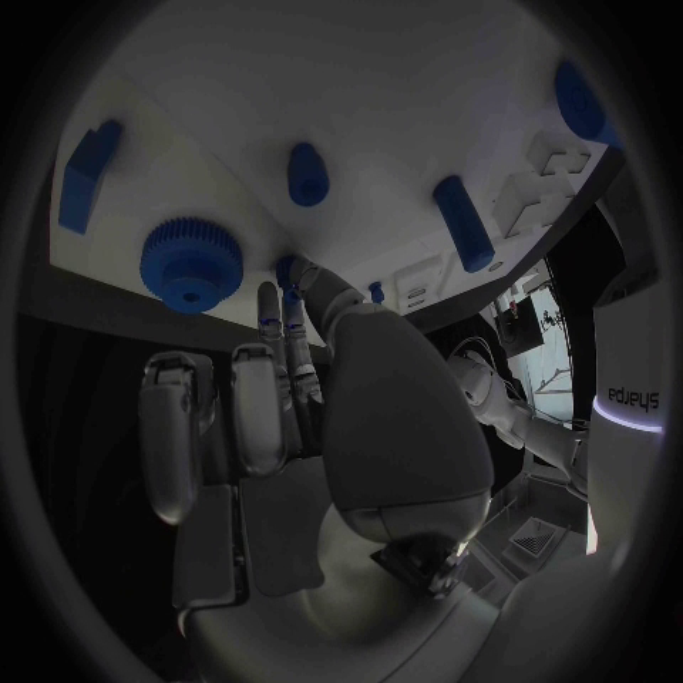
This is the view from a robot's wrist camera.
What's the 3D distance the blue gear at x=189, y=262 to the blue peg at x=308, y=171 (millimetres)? roughly 69 mm
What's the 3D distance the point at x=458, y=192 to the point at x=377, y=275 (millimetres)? roughly 111 mm
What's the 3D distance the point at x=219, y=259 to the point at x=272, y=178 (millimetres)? roughly 49 mm
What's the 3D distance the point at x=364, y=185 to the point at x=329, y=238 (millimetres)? roughly 31 mm
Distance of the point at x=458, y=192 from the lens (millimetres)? roughly 67 mm
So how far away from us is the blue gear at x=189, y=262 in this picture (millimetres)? roughly 74 mm
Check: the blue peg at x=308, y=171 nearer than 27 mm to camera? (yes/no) no
